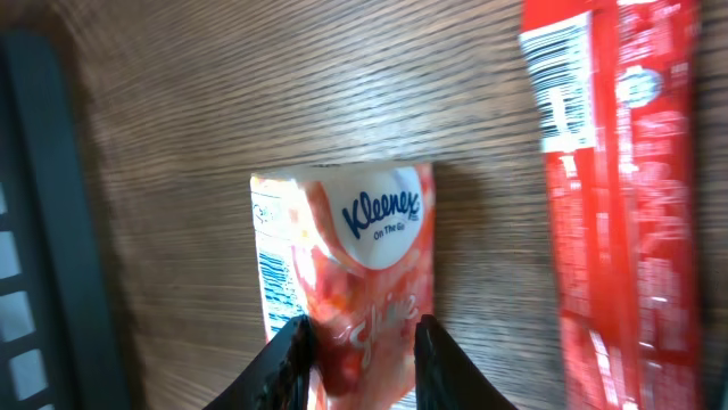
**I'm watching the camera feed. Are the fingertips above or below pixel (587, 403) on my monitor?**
above

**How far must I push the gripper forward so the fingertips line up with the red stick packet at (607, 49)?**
2.0 centimeters

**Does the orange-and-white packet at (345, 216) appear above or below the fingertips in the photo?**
above

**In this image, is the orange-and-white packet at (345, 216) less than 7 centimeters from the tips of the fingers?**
yes

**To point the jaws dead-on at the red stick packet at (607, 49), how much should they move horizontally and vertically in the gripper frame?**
right by 5.7 centimeters and up by 6.7 centimeters

